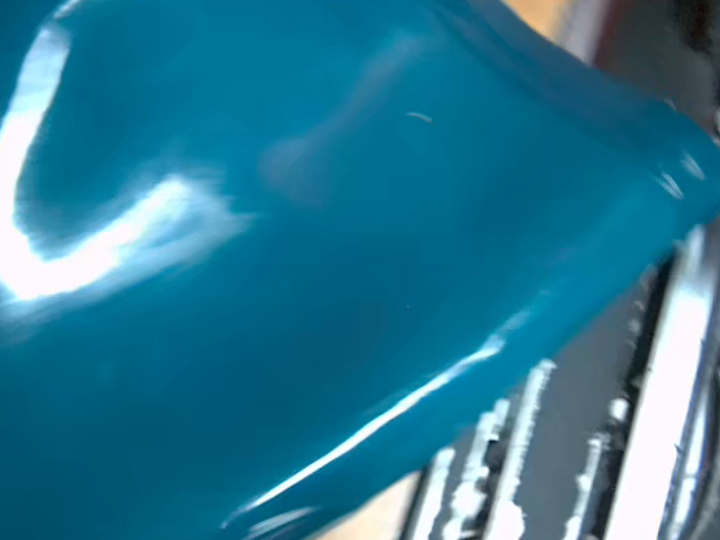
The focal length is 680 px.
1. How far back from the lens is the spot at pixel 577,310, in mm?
about 168 mm
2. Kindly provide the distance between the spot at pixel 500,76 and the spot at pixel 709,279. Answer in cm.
about 7.8 cm
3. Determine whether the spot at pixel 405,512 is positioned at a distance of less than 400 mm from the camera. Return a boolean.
true
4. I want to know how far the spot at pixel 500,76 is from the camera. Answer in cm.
about 18.4 cm
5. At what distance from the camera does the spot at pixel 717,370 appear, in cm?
about 19.6 cm
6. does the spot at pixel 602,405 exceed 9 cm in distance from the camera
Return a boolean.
true
